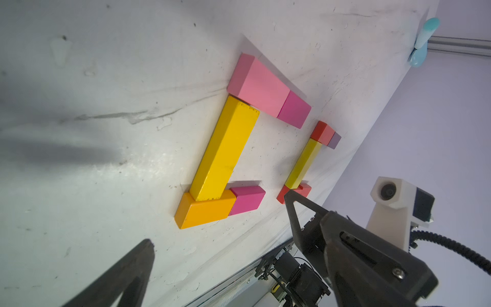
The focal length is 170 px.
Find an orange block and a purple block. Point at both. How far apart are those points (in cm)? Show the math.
Orange block: pixel (195, 213), depth ≈ 15.9 cm
Purple block: pixel (249, 195), depth ≈ 21.3 cm
Difference across the image ≈ 5.3 cm
Depth difference = 21.3 - 15.9 = 5.4 cm
Distance = √(difference across the image² + depth difference²) = √(5.3² + 5.4²) = 7.6 cm
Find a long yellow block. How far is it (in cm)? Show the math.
Pixel: (239, 116)
Edges: (199, 201), (244, 103)
Span in pixels = √((244 - 199)² + (201 - 103)²) = 108 px
Actual span ≈ 9.0 cm
Depth = focal length × actual span / span in pixels = 170 × 9.0 / 108 = 14.2 cm
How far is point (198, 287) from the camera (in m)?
0.278
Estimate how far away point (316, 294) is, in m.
0.425
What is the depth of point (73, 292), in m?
0.132
